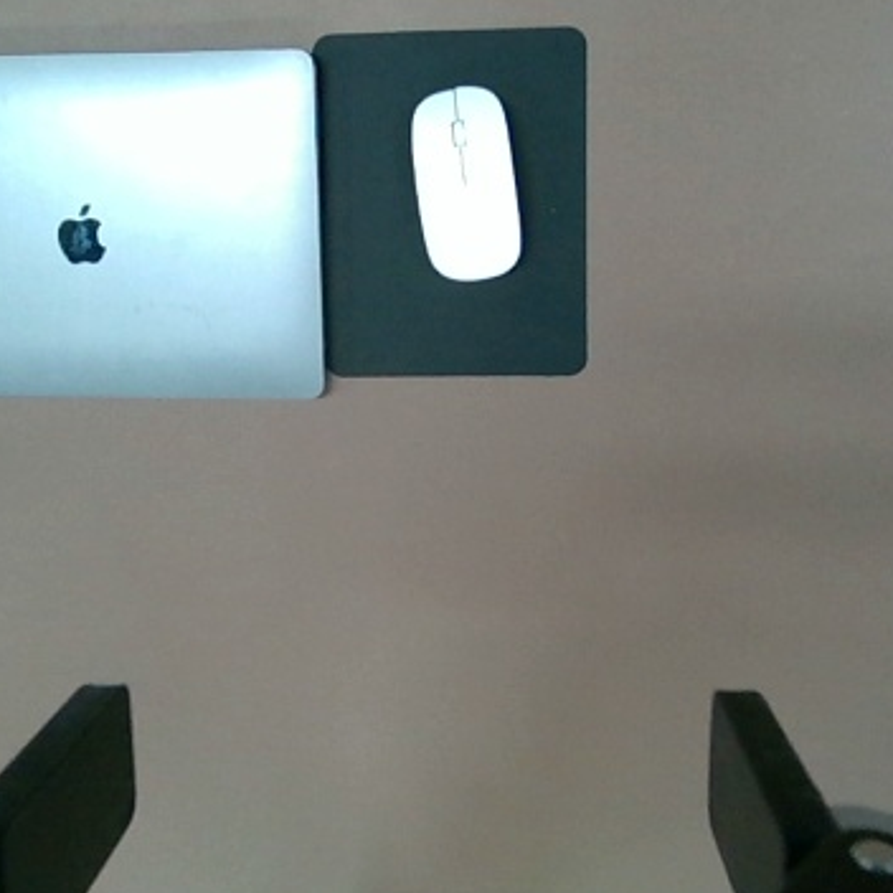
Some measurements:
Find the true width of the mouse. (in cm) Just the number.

5.7

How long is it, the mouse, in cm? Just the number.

11.4

